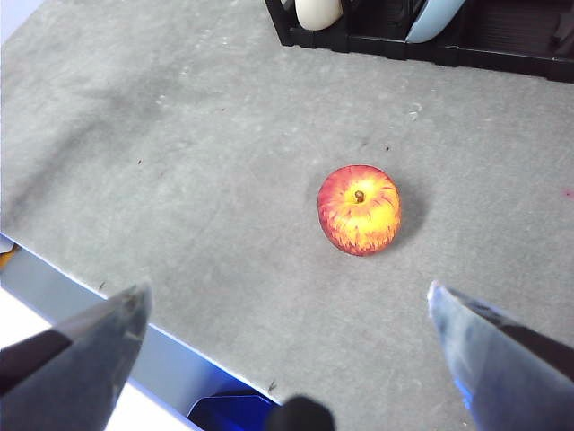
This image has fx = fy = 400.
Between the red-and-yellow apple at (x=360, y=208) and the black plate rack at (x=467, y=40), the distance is 9.8 inches.
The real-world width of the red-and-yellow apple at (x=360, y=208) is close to 2.6 inches.
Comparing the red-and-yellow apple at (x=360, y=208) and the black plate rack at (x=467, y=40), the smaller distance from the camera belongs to the red-and-yellow apple.
